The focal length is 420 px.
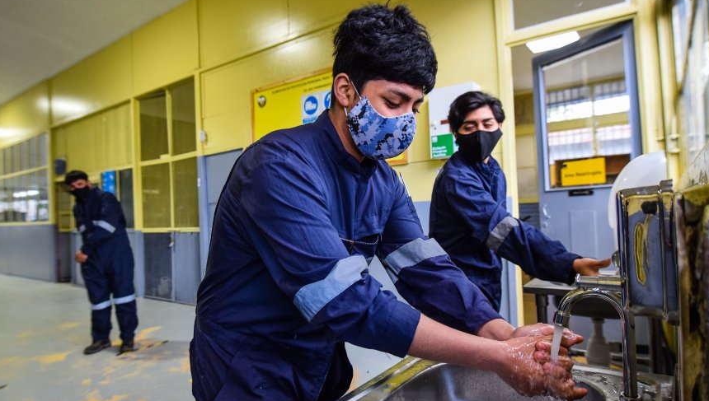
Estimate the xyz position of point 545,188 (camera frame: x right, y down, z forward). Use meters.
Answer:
(1.45, -0.09, 3.19)

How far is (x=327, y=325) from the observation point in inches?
28.1

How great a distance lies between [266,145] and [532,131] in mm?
7069

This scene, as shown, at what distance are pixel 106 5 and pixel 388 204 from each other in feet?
17.8

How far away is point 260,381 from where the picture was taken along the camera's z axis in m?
0.81

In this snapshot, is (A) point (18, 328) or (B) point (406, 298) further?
(A) point (18, 328)

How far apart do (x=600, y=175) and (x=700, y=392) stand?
118 inches

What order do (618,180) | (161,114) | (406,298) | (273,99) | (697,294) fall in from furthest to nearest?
(161,114) → (273,99) → (618,180) → (406,298) → (697,294)

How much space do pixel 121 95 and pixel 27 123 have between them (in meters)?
3.55

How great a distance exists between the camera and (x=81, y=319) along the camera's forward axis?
445 cm

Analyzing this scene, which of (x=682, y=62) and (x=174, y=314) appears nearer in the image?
(x=682, y=62)

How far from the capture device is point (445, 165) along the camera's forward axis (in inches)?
75.8

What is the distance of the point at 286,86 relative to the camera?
4003mm

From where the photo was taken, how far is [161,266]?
526cm

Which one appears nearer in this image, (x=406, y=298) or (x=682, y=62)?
(x=406, y=298)

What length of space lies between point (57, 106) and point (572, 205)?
7.86m

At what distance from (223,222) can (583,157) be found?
299 cm

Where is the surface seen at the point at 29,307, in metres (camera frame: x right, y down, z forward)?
(-4.02, 1.33, 5.16)

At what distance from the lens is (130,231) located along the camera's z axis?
5725 mm

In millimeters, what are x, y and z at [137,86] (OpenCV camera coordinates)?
(-2872, -1515, 5548)

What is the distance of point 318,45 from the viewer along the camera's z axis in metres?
3.79

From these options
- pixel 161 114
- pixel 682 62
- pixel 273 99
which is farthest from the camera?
pixel 161 114

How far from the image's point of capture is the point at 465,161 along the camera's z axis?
1916 millimetres
